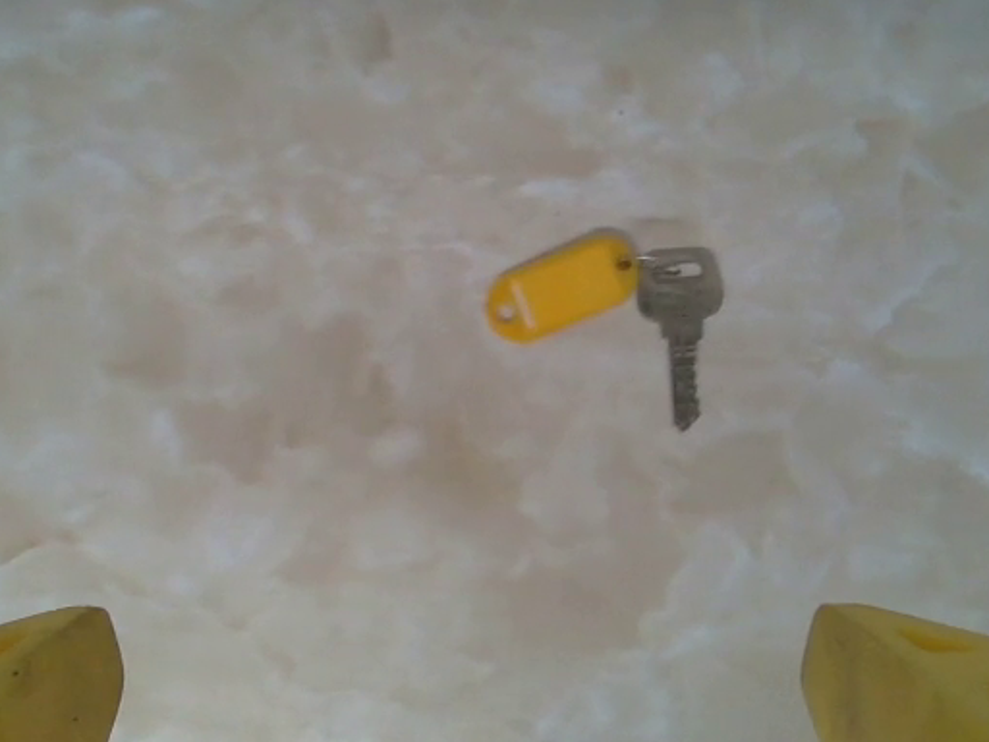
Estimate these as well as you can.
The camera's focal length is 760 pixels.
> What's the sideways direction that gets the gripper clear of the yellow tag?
Left
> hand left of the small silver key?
Yes
